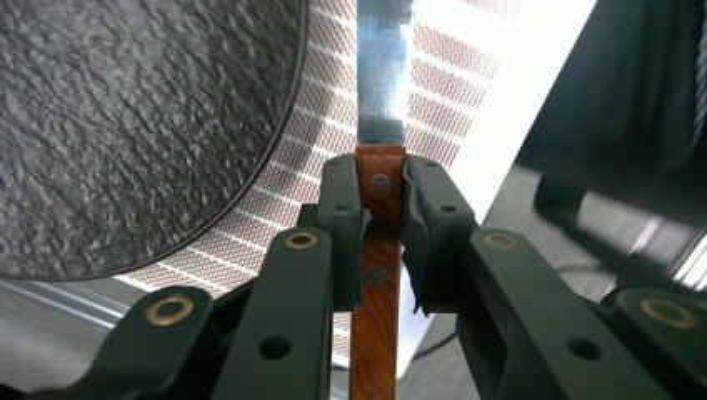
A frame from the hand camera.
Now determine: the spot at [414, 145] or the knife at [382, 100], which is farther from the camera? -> The more distant is the spot at [414, 145].
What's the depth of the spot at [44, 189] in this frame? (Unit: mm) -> Depth: 141 mm.
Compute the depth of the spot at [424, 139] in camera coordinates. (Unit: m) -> 0.152 m.
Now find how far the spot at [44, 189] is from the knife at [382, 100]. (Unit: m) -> Somewhere around 0.140 m.
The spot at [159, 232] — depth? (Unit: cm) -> Maybe 14.0 cm.
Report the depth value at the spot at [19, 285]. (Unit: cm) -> Approximately 16.6 cm.
